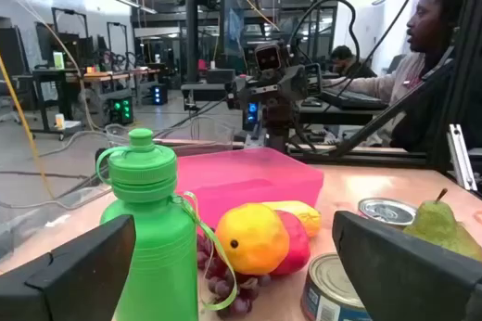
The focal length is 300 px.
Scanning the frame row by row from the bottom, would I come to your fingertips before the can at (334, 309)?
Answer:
no
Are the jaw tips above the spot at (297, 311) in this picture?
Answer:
yes
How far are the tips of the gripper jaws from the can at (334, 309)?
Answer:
roughly 20.6 cm
